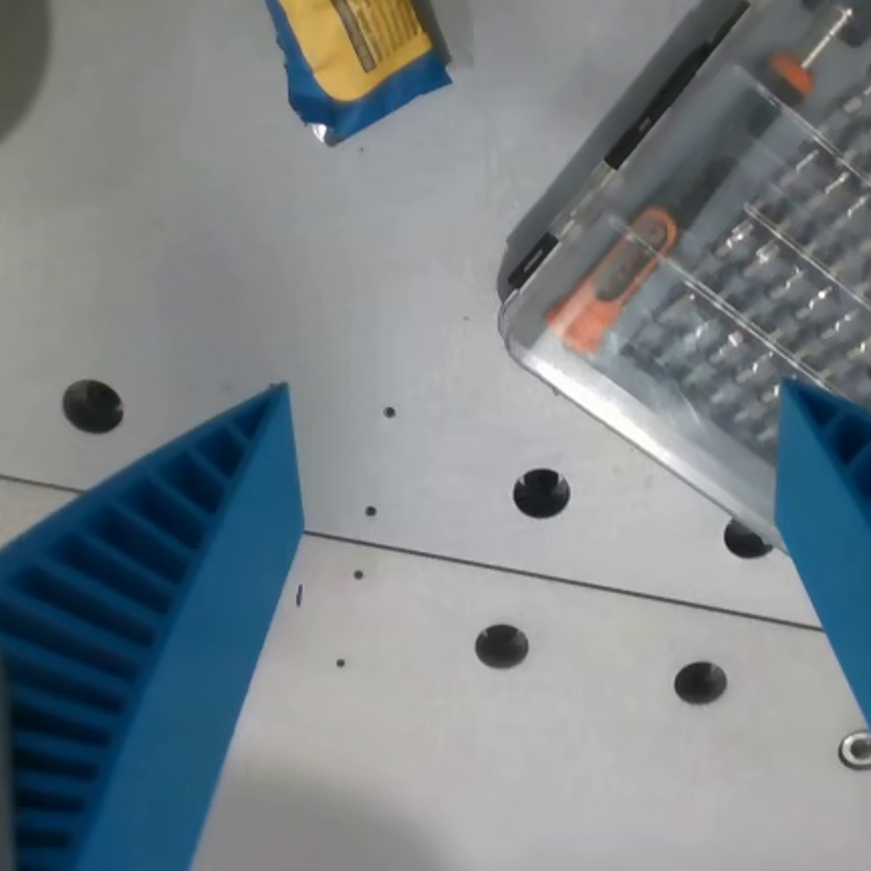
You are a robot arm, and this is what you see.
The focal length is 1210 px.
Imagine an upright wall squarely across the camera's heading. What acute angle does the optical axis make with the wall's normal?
63 deg
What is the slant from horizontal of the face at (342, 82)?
3 deg
